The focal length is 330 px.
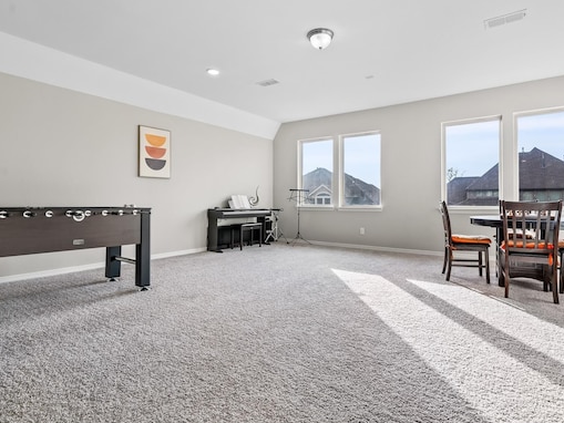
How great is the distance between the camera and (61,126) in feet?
14.5

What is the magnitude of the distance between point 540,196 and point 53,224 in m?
6.22

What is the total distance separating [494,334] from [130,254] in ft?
15.6

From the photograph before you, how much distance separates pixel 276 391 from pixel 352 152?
228 inches

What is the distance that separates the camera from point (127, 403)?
1577 millimetres

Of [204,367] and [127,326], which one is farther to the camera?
[127,326]

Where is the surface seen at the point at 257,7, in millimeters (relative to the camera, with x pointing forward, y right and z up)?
(3124, -224, 1918)

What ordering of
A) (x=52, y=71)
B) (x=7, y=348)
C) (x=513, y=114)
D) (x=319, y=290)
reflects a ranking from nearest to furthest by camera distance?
(x=7, y=348), (x=319, y=290), (x=52, y=71), (x=513, y=114)

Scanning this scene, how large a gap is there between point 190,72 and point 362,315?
3.98 meters

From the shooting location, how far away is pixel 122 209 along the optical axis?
3.49m

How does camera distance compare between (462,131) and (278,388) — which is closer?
(278,388)

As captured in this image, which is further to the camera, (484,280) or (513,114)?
(513,114)

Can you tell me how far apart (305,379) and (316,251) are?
171 inches

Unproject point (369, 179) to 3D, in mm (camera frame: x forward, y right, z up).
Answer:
(6597, 1754, 631)

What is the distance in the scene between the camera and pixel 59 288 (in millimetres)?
3666

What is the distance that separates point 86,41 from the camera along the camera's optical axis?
3852 mm

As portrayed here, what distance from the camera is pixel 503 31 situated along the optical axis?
346 centimetres

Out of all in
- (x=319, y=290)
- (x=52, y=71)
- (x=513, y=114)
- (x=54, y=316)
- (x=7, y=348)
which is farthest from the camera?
(x=513, y=114)

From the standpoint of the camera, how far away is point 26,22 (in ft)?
11.3

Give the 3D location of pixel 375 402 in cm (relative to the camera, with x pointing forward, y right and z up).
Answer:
(155, 44, -89)

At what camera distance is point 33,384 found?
1752 millimetres

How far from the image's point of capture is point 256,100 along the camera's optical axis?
5978 mm

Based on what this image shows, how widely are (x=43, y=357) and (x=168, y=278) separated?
2.04 meters
